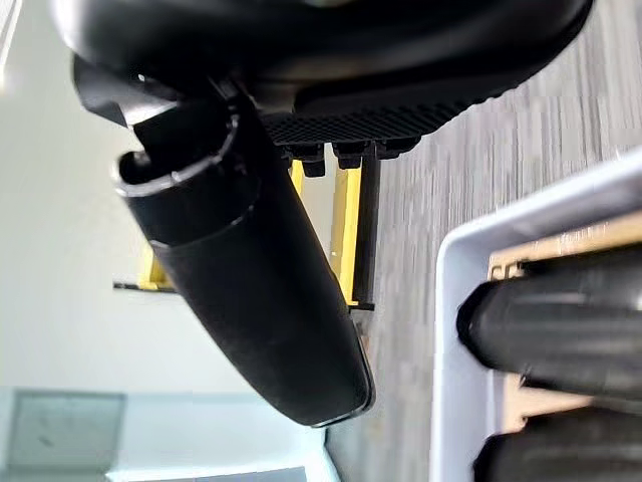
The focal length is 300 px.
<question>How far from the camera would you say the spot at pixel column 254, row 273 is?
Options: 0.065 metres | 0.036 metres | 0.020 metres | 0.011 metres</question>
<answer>0.065 metres</answer>
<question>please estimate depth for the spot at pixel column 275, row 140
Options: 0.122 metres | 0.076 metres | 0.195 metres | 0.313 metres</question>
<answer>0.076 metres</answer>
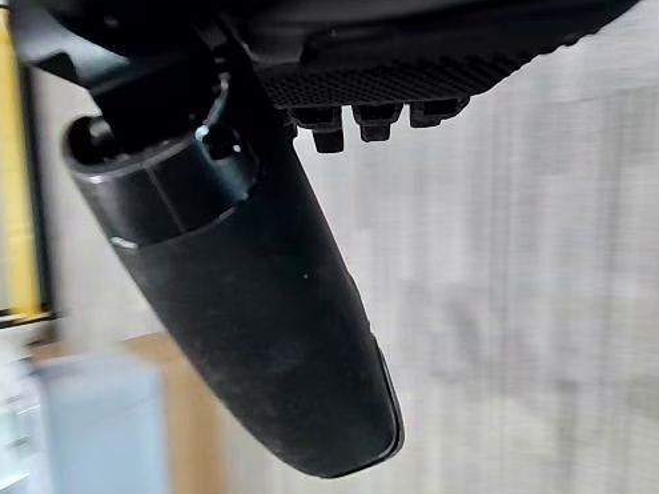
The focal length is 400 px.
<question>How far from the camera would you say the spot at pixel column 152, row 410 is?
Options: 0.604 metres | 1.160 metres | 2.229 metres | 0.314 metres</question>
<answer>1.160 metres</answer>
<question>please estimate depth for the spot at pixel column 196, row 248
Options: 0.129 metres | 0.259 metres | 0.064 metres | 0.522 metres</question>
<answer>0.064 metres</answer>
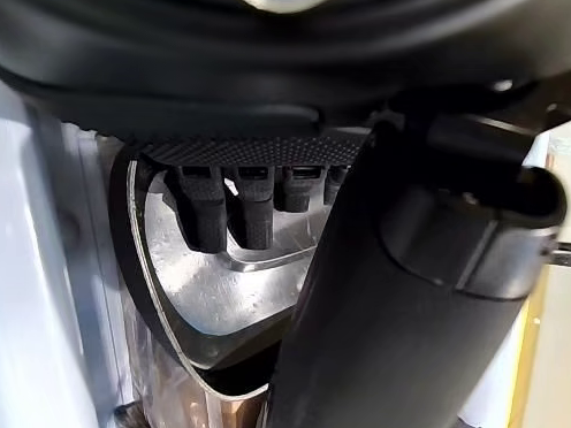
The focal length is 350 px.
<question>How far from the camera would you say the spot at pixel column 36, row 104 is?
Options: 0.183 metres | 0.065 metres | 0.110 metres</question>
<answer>0.065 metres</answer>
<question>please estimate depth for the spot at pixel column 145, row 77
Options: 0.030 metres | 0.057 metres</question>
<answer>0.057 metres</answer>
